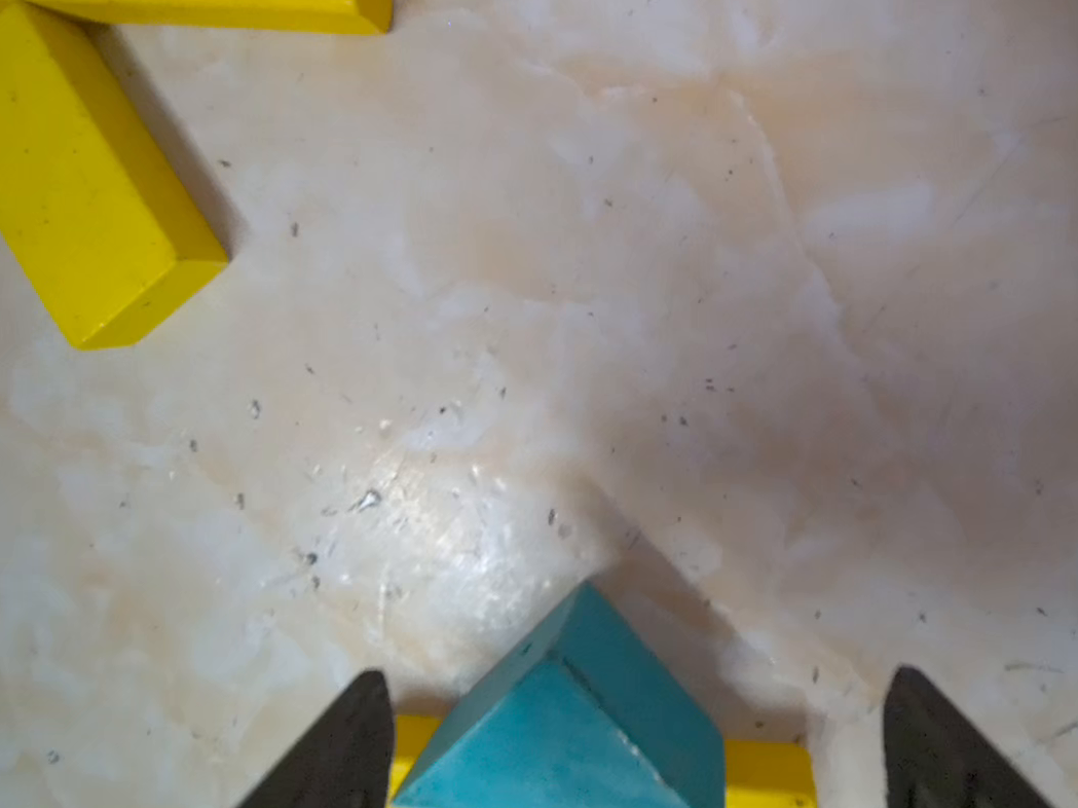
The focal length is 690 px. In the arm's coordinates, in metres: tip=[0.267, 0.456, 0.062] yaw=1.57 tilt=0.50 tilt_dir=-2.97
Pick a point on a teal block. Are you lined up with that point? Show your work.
Teal block: at (579, 740)
Going straight down, the gripper lands at: (652, 595)
Offset right in the image ~ -0.011 m
Offset up in the image ~ -0.016 m
Image right, in the arm's axes = (cos(yaw), sin(yaw)) = (cos(1.57), sin(1.57)) = (0.001, 1.000)
Image up, in the arm's axes = (-sin(yaw), cos(yaw)) = (-1.000, 0.001)
Move = offset right * image right + offset up * image up = -0.011 * (0.001, 1.000) + (-0.016) * (-1.000, 0.001) = (0.016, -0.011) m
Target = tip + move = (0.267, 0.456) + (0.016, -0.011) = (0.283, 0.445) m
Length of the move = sqrt(0.016**2 + (-0.011)**2) = 0.019 m
Lined up (within 0.02 m)? 0.019 < 0.02, so yes
